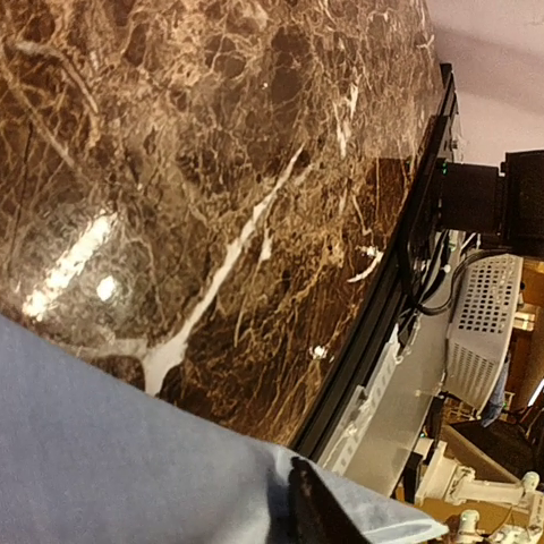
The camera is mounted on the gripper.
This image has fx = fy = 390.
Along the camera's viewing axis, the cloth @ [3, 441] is 0.059 m out.
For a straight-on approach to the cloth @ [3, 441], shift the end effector 0.042 m to the left and 0.035 m up.
